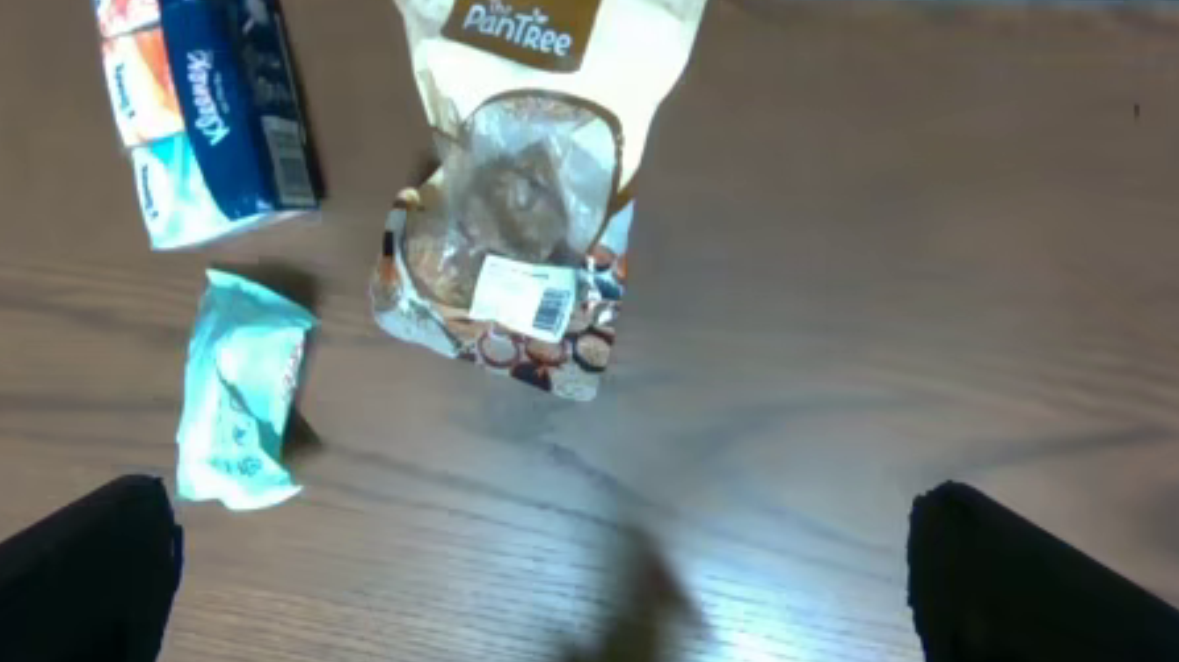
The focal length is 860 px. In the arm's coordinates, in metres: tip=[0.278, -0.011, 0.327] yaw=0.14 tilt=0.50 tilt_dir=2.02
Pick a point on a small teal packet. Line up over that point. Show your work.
Small teal packet: at (254, 325)
Where the gripper would land: (648, 304)
Offset right in the picture ≈ -0.193 m
Offset up in the picture ≈ -0.012 m
Picture right, in the arm's axes = (cos(yaw), sin(yaw)) = (cos(0.14), sin(0.14)) = (0.990, 0.140)
Picture up, in the arm's axes = (-sin(yaw), cos(yaw)) = (-0.140, 0.990)
Move = offset right · picture right + offset up · picture up = -0.193 · (0.990, 0.140) + (-0.012) · (-0.140, 0.990) = (-0.189, -0.039) m
Goal = tip + move = (0.278, -0.011) + (-0.189, -0.039) = (0.089, -0.050) m
Length of the move = √((-0.189)² + (-0.039)²) = 0.193 m
Lined up before moving (within 0.02 m)? 0.193 ≥ 0.02, so no
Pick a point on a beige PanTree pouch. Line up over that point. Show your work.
Beige PanTree pouch: at (552, 19)
Where the gripper would land: (648, 304)
Offset right in the picture ≈ -0.043 m
Offset up in the picture ≈ 0.131 m
Picture right, in the arm's axes = (cos(yaw), sin(yaw)) = (cos(0.14), sin(0.14)) = (0.990, 0.140)
Picture up, in the arm's axes = (-sin(yaw), cos(yaw)) = (-0.140, 0.990)
Move = offset right · picture right + offset up · picture up = -0.043 · (0.990, 0.140) + 0.131 · (-0.140, 0.990) = (-0.061, 0.124) m
Goal = tip + move = (0.278, -0.011) + (-0.061, 0.124) = (0.217, 0.113) m
Length of the move = √((-0.061)² + 0.124²) = 0.138 m
Lined up before moving (within 0.02 m)? 0.138 ≥ 0.02, so no
